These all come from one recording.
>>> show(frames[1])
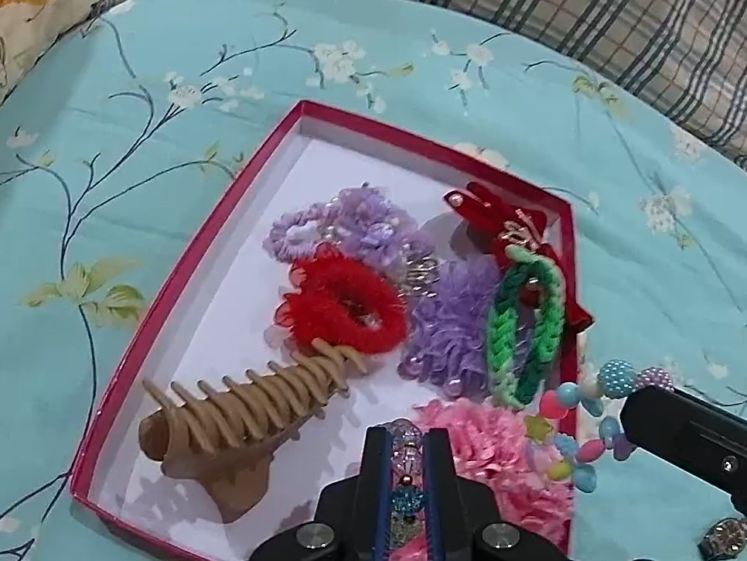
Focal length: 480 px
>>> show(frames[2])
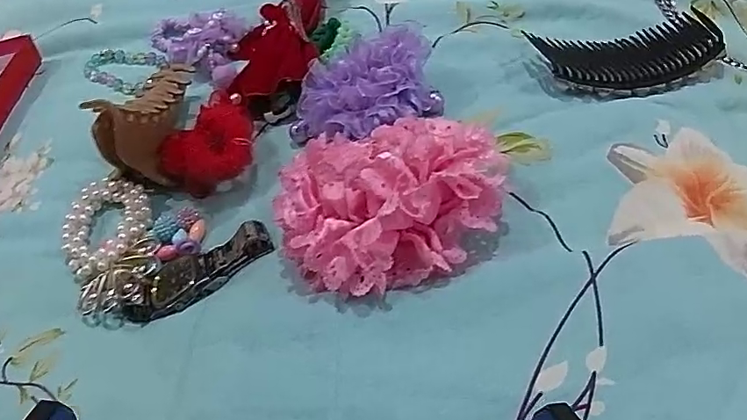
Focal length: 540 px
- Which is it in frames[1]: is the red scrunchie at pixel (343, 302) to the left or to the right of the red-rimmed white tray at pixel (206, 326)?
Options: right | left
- right
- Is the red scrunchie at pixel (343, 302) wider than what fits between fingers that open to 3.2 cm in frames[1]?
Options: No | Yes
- Yes
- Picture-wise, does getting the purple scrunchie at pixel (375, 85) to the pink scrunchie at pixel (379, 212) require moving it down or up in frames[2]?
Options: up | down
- down
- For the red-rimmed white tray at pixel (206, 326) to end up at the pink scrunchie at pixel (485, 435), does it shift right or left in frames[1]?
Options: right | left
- right
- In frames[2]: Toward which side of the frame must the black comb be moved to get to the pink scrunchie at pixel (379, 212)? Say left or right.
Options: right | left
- left
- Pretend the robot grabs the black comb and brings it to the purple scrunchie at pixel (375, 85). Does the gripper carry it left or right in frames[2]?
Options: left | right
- left
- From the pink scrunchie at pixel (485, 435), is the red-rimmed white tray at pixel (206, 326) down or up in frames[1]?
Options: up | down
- up
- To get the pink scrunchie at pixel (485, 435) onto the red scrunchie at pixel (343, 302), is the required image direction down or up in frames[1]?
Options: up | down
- up
